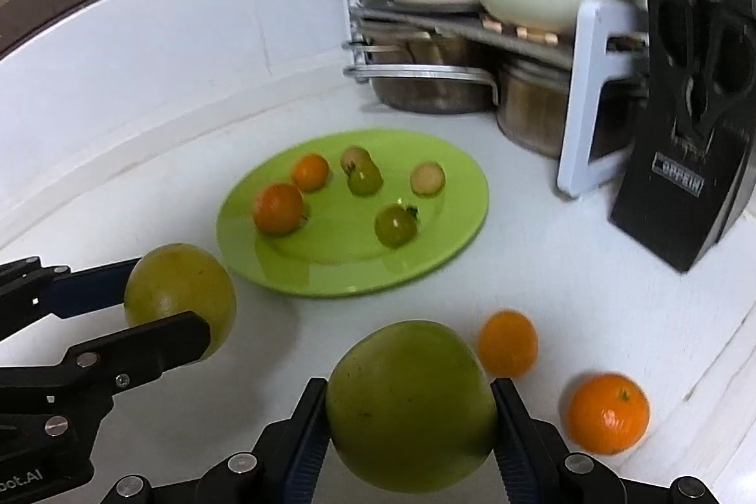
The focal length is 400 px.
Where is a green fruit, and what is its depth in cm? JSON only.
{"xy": [412, 408], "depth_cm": 8.9}
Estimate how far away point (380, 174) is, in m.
0.322
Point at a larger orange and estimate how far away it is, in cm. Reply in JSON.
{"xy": [608, 414], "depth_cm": 15.7}
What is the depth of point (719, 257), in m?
0.261
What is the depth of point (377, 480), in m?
0.095
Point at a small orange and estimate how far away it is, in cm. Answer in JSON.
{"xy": [508, 343], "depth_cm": 19.5}
